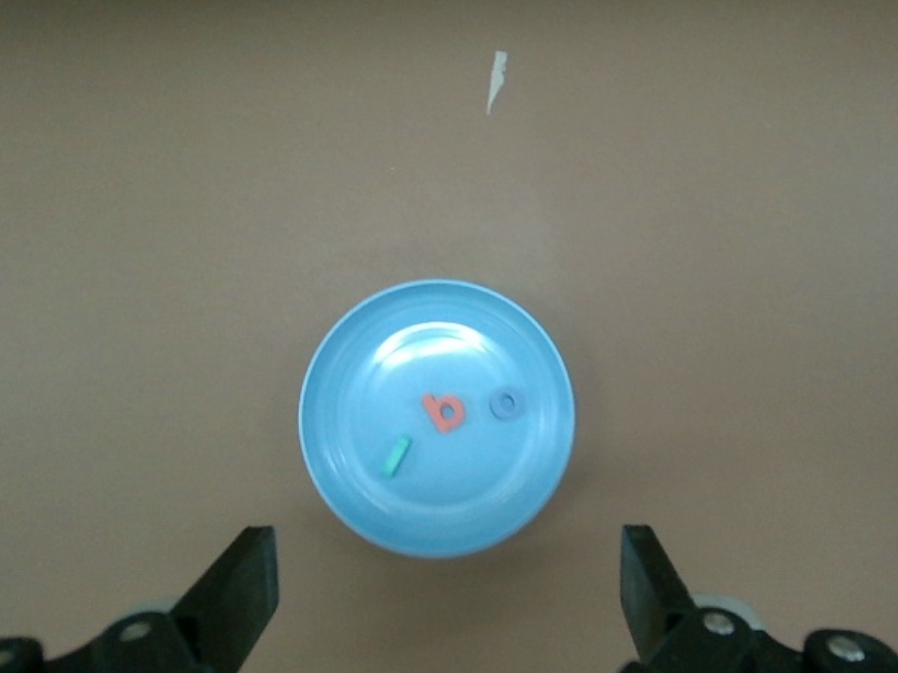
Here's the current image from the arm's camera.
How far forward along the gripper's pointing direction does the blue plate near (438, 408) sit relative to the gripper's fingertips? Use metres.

Around 0.272m forward.

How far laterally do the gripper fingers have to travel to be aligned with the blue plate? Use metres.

0.027m left, more or less.

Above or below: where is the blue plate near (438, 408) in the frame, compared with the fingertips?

The blue plate near (438, 408) appears above the fingertips in the frame.

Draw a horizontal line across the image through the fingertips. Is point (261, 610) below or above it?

Point (261, 610) appears below the fingertips in the image.

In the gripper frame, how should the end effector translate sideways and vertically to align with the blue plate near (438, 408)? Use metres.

Move 0.027m left and 0.030m down.

